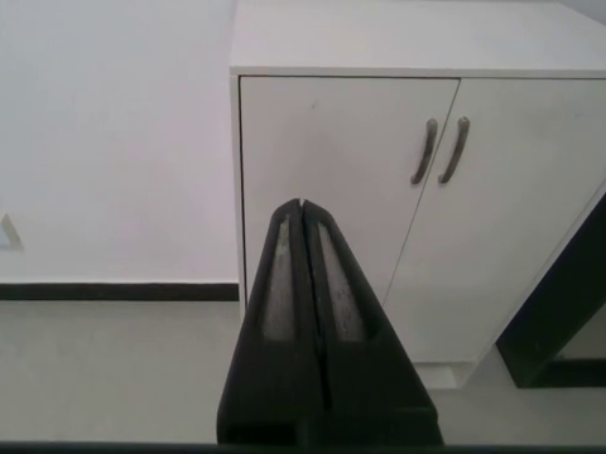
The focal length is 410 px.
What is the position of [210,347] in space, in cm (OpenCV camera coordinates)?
(-26.3, 34.0, 114.2)

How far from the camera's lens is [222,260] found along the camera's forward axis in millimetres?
1144

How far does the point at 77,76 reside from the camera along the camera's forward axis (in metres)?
0.762

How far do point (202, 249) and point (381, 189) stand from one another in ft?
2.049

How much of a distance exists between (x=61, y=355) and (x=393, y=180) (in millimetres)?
1012

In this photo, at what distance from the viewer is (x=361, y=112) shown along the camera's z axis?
21.11 inches

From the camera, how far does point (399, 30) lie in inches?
23.17

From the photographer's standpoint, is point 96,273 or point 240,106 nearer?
point 240,106

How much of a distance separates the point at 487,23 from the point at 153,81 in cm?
58.5

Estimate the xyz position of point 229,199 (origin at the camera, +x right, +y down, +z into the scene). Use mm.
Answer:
(-180, -65, 991)

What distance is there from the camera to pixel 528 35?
0.616 metres

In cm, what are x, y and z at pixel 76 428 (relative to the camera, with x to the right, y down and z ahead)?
(-55.8, 49.7, 96.1)

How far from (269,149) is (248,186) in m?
0.067

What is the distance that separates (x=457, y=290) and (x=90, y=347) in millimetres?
958

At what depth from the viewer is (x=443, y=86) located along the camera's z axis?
52.7 centimetres

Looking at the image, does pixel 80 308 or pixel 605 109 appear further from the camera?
pixel 80 308

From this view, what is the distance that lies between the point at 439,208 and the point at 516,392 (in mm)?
776

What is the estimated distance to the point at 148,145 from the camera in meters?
0.876

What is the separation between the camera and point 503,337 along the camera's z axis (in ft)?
3.875

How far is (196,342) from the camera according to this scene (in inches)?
45.20

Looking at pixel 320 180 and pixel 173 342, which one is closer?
pixel 320 180

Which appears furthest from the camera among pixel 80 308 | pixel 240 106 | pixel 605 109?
pixel 80 308

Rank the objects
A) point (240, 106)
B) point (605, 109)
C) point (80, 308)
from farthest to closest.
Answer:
point (80, 308), point (605, 109), point (240, 106)
